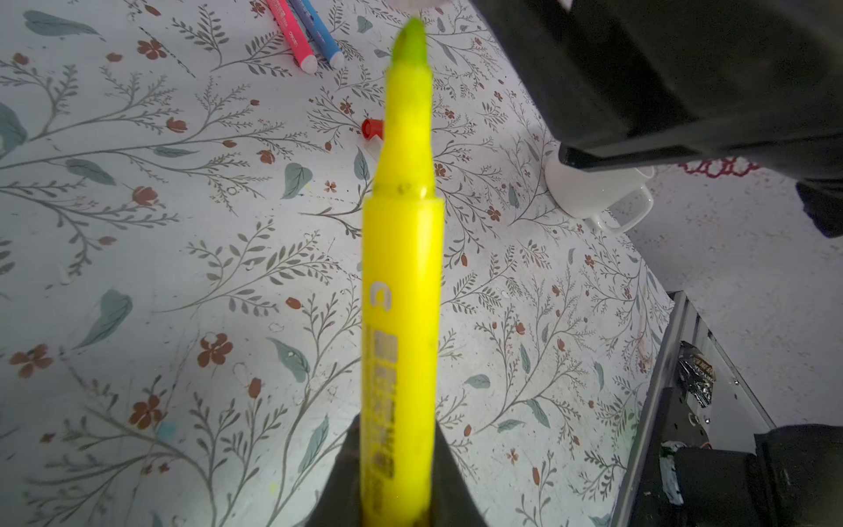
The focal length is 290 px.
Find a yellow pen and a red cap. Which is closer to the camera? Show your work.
Yellow pen: pixel (402, 207), depth: about 5.0 cm
Red cap: pixel (373, 125), depth: about 26.6 cm
Depths: 5.0 < 26.6
Closer: yellow pen
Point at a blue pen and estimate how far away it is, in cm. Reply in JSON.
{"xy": [335, 61], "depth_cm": 27.8}
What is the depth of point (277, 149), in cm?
22.5
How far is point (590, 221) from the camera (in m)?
0.425
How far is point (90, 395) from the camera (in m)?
0.134
